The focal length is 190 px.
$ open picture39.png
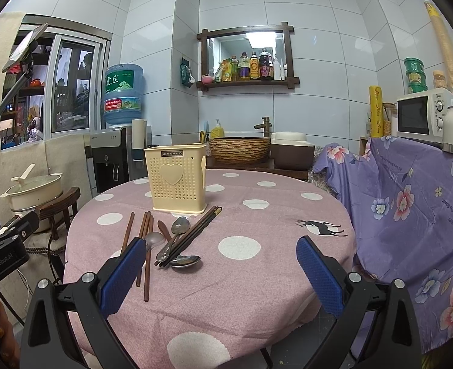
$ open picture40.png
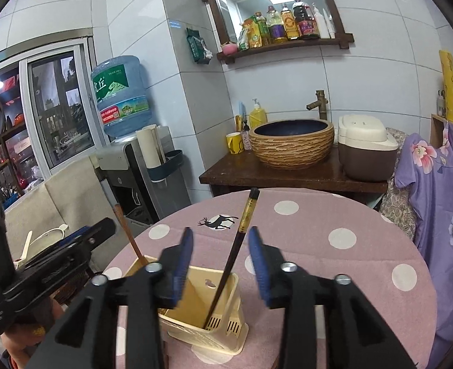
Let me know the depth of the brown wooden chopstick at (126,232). The brown wooden chopstick at (126,232) has a depth from the camera of 0.21 meters.
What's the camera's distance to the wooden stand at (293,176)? The wooden stand at (293,176) appears at a camera distance of 0.66 meters.
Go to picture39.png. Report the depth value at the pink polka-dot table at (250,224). Along the camera's viewing axis, the pink polka-dot table at (250,224) is 0.38 meters out.
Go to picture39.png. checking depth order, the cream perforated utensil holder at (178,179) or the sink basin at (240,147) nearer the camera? From the camera's viewpoint, the closer of the cream perforated utensil holder at (178,179) and the sink basin at (240,147) is the cream perforated utensil holder.
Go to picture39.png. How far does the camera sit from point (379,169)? Point (379,169) sits 0.79 meters from the camera.
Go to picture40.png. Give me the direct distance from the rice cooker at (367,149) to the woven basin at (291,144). The estimated distance from the woven basin at (291,144) to the rice cooker at (367,149) is 0.27 meters.
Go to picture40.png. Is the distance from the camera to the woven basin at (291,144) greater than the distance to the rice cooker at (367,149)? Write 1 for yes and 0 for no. 1
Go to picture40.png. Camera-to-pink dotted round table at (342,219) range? The distance between the lens and the pink dotted round table at (342,219) is 0.41 meters.
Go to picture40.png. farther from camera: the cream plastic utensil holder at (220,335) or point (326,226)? Between the cream plastic utensil holder at (220,335) and point (326,226), the object deeper in the scene is point (326,226).
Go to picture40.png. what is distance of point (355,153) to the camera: In camera coordinates, point (355,153) has a depth of 0.48 meters.
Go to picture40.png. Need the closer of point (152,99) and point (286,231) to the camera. Between point (152,99) and point (286,231), the one closer to the camera is point (286,231).
